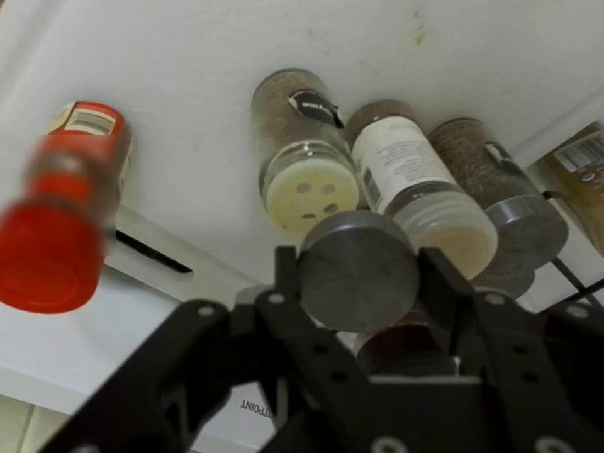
how much behind the grey lid @ column 359, row 283 is the white-labelled bottle @ column 400, row 156
[meters] -> The white-labelled bottle @ column 400, row 156 is farther by 0.059 metres.
What is the distance between the grey lid @ column 359, row 283 and the white-labelled bottle @ column 400, row 156, measured point to point (meters)? -> Somewhere around 0.083 metres.
Depth to the point at column 533, row 195, please. [meters] -> The depth is 0.223 metres.
Based on this photo, what's the distance between the point at column 520, row 237 and the point at column 396, row 352 (meters)? -> 0.080 metres or so.
Estimate the distance from the camera to the point at column 145, row 381. [meters] -> Depth: 0.090 metres.
What's the depth of the point at column 520, row 237 in this frame (meters)? -> That's 0.222 metres.
For the point at column 31, row 235 and the point at column 396, row 352, whose distance to the camera is larger? -> the point at column 396, row 352
